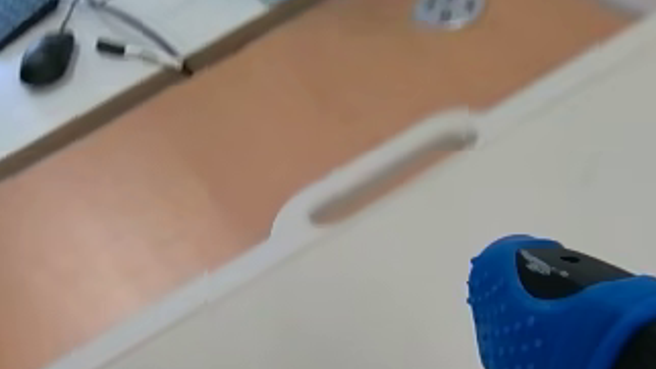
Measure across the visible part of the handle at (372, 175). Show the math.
Actual span ≈ 13.0 cm
Endpoints: (273, 232), (473, 118)
Apparent span = sqrt((473 - 273)^2 + (232 - 118)^2) = 230 px
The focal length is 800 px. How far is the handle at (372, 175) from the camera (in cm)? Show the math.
Distance = focal length * actual span / apparent span = 800 * 13.0 / 230 = 45.2 cm
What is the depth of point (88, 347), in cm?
41.1
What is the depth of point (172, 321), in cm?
40.6
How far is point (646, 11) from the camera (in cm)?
74.6
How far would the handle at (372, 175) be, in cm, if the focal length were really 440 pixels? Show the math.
Distance = focal length * actual span / apparent span = 440 * 13.0 / 230 = 24.9 cm
